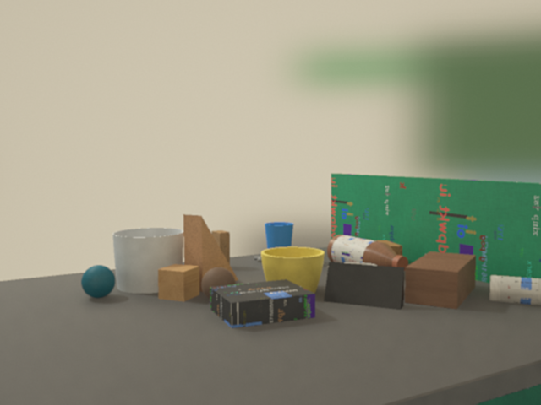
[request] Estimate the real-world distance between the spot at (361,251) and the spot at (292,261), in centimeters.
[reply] Roughly 23.7 centimeters.
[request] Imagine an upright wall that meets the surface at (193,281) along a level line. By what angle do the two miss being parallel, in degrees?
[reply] Roughly 0°.
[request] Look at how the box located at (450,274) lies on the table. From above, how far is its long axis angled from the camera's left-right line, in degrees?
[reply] Roughly 61°.
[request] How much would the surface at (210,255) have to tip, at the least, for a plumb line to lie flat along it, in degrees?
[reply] Roughly 0°.
